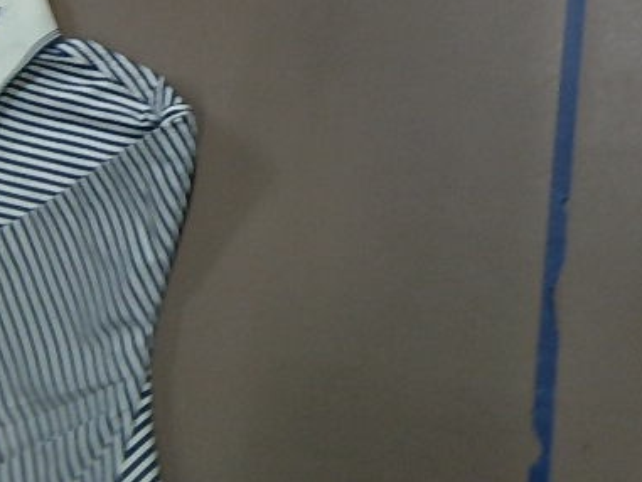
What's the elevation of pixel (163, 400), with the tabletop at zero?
0 cm.
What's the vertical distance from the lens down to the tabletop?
40 cm.
